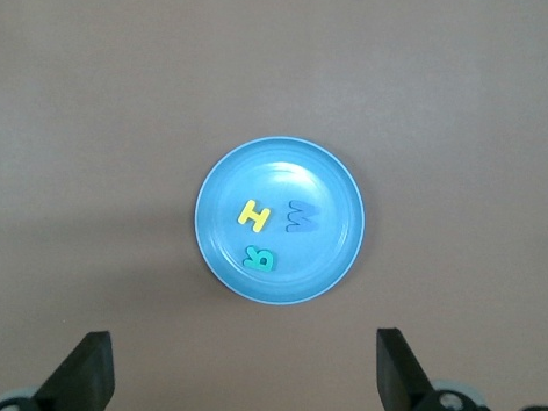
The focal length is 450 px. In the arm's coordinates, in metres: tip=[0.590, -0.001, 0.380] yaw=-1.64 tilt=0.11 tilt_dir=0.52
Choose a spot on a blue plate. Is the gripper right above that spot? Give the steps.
Blue plate: at (279, 208)
Where the gripper would land: (282, 214)
Error right in the picture ≈ -0.005 m
Error up in the picture ≈ 0.008 m
Picture right, in the arm's axes = (cos(yaw), sin(yaw)) = (cos(-1.64), sin(-1.64)) = (-0.069, -0.998)
Picture up, in the arm's axes = (-sin(yaw), cos(yaw)) = (0.998, -0.069)
Move = error right × picture right + error up × picture up = -0.005 × (-0.069, -0.998) + 0.008 × (0.998, -0.069) = (0.008, 0.004) m
Target = tip + move = (0.590, -0.001) + (0.008, 0.004) = (0.598, 0.003) m
Distance to move = √(0.008² + 0.004²) = 0.009 m
Lined up (within 0.02 m)? 0.009 < 0.02, so yes
